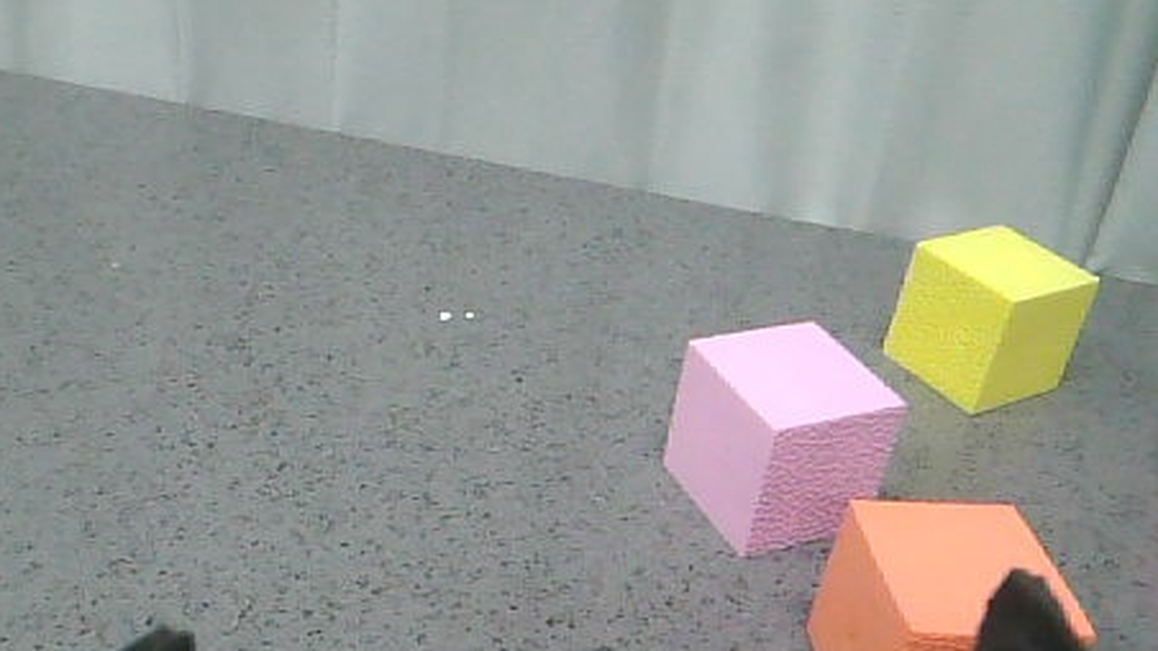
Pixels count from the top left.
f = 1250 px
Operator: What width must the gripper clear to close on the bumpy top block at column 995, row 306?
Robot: ~0.084m
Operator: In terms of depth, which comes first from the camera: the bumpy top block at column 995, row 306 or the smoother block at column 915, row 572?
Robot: The smoother block
